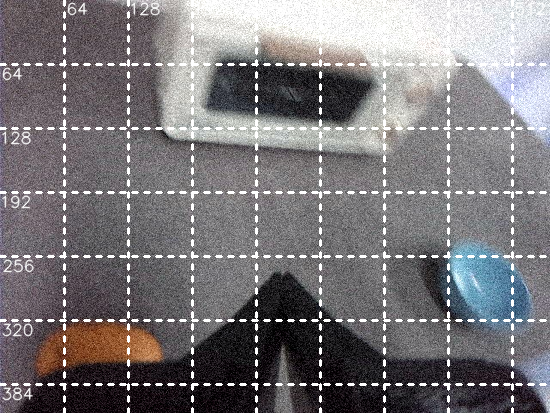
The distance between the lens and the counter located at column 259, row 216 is 0.509 m.
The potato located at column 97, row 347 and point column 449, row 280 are 0.408 m apart.
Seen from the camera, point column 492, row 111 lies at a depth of 0.929 m.
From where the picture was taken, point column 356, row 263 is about 0.520 m away.
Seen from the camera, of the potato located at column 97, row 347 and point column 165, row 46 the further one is point column 165, row 46.
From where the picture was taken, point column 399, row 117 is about 0.593 m away.
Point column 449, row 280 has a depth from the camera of 0.501 m.
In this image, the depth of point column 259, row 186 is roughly 0.540 m.
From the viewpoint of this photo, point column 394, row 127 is 0.605 m away.
